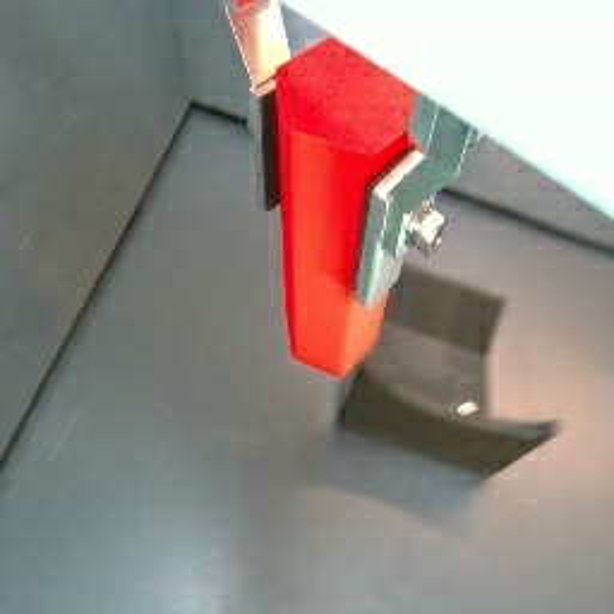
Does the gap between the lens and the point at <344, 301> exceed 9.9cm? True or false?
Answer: True
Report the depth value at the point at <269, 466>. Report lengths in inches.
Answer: That's 10.4in.
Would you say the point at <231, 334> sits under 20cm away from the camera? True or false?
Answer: False
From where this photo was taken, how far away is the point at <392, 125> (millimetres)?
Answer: I'd estimate 124mm.
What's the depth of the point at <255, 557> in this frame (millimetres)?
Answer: Around 240mm.
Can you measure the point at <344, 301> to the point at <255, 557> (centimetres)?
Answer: Roughly 15.4cm.
